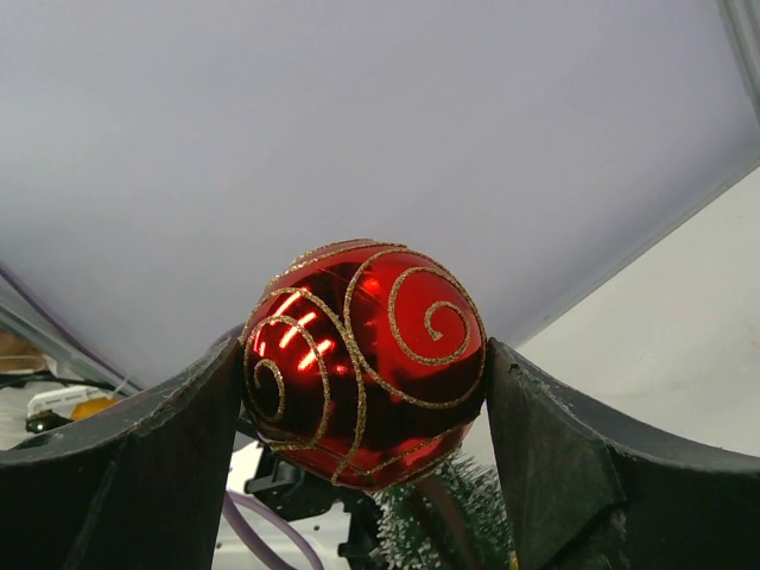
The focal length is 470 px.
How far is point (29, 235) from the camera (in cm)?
61.3
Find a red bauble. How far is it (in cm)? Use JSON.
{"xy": [365, 339], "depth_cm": 11.4}
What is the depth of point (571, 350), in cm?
66.0
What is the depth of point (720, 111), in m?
0.69
